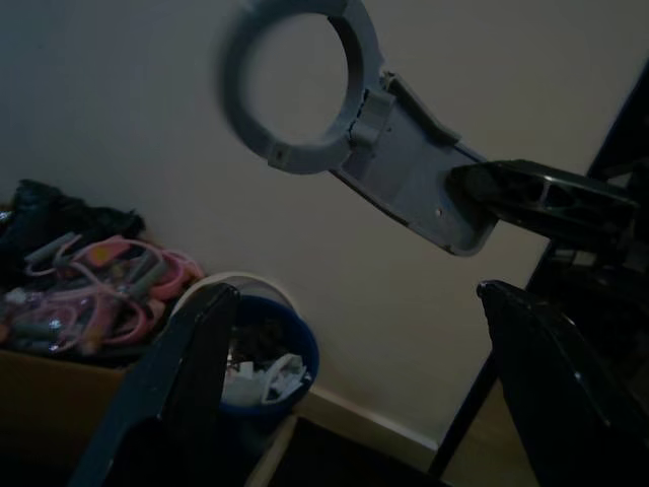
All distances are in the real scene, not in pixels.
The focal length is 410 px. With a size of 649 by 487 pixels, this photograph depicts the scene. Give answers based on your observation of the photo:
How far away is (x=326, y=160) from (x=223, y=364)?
117 mm

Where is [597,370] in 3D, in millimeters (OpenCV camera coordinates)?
(46, 23, 71)

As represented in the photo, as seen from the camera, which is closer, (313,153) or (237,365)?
(313,153)

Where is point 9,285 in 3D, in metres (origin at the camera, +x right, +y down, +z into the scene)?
(-0.685, 0.098, 0.871)

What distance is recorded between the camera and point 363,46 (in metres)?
0.174

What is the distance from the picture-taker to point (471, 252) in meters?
0.229

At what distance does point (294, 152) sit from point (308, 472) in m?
0.960

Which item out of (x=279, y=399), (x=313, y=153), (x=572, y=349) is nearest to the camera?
(x=572, y=349)

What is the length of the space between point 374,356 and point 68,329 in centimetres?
63.4

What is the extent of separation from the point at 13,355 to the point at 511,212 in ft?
2.773

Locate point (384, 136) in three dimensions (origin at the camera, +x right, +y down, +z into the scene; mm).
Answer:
(26, -50, 203)

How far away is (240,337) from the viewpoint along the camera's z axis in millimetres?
946

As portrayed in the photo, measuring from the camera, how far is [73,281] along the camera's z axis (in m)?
0.840

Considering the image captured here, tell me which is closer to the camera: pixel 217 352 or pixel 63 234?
pixel 217 352

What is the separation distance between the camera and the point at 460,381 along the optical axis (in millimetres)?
923

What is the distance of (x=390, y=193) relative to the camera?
214mm

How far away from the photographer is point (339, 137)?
19.0 centimetres

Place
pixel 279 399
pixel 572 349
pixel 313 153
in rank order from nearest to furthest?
pixel 572 349 < pixel 313 153 < pixel 279 399

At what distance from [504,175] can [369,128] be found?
0.234 ft

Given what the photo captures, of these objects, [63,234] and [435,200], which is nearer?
[435,200]

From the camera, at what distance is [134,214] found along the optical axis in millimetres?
1054

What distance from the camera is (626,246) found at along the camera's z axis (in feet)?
0.599

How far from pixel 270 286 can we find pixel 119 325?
329mm
